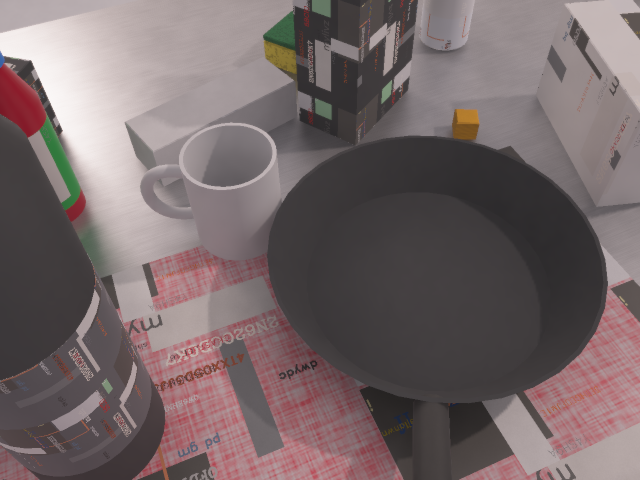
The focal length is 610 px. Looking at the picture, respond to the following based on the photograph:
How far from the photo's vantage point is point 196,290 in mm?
476

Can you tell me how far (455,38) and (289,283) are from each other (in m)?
0.37

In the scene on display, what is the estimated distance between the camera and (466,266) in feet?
1.57

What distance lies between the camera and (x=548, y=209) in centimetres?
48.0

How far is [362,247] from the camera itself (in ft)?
1.62

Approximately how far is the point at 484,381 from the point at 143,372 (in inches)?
8.86

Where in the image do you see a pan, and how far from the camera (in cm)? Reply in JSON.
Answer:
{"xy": [437, 276], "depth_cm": 47.5}

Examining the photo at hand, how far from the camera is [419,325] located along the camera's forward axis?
1.467 feet

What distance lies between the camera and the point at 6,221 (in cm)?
21.7

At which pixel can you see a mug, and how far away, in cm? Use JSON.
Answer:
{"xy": [230, 209], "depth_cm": 44.6}

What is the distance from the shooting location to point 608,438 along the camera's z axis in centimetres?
39.6

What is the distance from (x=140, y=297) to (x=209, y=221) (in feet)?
0.27

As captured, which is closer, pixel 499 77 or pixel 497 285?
pixel 497 285

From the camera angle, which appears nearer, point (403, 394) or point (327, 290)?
point (403, 394)

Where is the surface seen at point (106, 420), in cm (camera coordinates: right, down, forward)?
(-11.4, 9.7, 32.8)

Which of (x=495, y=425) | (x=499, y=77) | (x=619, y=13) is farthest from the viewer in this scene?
(x=499, y=77)

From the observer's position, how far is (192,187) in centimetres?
44.1

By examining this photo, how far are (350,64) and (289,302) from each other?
0.21 metres

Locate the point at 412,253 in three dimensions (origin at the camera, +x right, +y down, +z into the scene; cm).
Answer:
(7.4, 1.1, 48.9)
